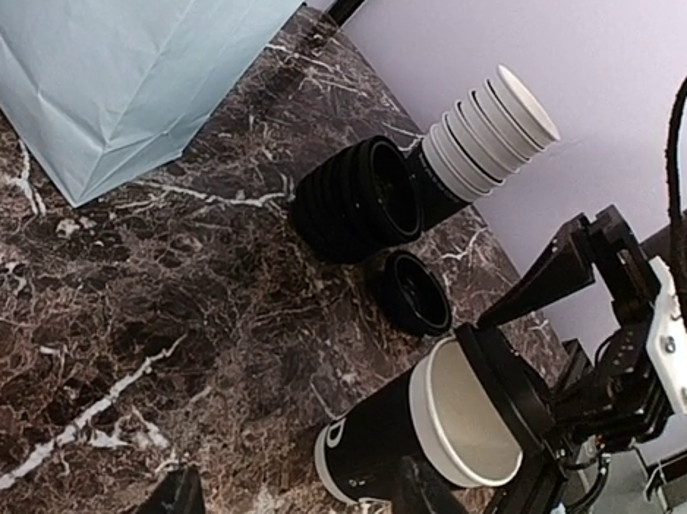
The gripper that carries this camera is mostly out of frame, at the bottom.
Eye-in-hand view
[request] Horizontal alignment with the paper bag at (113, 0) requires moving which way, left or right?
[reply] left
[request] State the up/down offset of the paper bag at (113, 0) from the gripper's pointing line in the tool frame. Answer in cm. Use signs: + is up.
[reply] 10
[request] By how much should the gripper move forward to bring its tips level with the paper bag at (113, 0) (cm)?
[reply] 18
